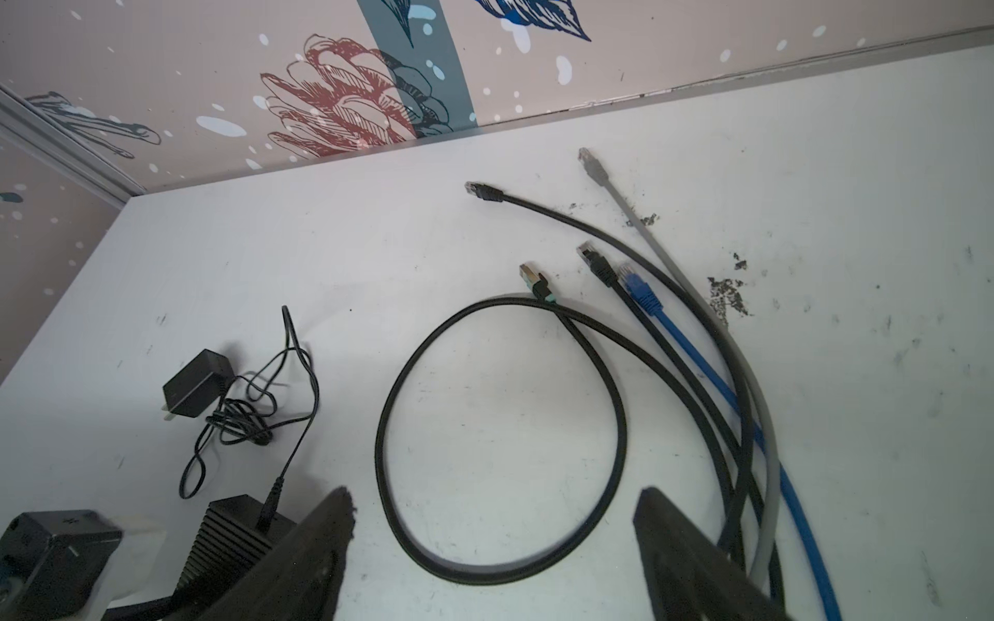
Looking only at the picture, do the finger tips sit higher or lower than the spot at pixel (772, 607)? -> Higher
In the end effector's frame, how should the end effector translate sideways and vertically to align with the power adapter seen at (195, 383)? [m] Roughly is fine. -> Left by 0.27 m / down by 0.12 m
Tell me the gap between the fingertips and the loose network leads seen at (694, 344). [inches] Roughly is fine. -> ~8 in
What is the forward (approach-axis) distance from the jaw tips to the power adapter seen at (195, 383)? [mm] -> ~198 mm
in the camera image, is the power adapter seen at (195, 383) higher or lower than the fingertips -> Higher
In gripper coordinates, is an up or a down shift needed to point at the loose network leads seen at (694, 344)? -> Down
